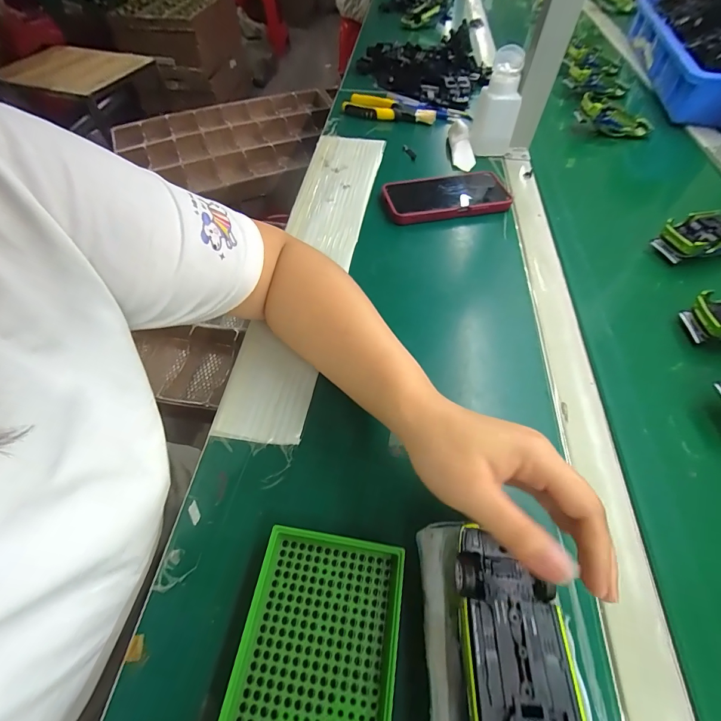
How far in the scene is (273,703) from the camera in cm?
20.5

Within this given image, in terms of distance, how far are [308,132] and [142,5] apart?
4.881 feet

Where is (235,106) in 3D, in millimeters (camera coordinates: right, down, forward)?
(-372, -755, 1082)

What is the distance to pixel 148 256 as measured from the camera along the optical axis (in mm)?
237

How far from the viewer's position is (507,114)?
1.713 feet

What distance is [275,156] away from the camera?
3.298 ft

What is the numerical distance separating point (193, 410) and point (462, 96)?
28.87 inches

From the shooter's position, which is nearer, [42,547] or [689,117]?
[42,547]

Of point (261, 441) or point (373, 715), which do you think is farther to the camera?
point (261, 441)

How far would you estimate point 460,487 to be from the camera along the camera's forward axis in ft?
0.63

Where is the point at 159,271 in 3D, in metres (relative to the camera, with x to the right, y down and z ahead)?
(-0.136, -0.060, 0.246)

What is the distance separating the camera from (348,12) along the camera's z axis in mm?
1943

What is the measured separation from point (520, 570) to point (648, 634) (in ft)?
0.36

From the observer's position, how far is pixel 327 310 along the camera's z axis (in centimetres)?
30.7

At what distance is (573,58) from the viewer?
0.76 metres

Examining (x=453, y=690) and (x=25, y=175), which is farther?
(x=453, y=690)

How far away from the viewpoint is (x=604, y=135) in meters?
0.64

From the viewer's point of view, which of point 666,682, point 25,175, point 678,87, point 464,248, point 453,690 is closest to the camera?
point 25,175

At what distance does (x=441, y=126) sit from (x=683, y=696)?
0.78m

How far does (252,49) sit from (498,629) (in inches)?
116.23

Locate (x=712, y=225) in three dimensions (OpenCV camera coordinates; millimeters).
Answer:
(419, -161, 433)

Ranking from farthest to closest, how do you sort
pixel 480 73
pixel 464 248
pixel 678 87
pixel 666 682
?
pixel 480 73
pixel 678 87
pixel 464 248
pixel 666 682

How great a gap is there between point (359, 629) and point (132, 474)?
18.0 cm
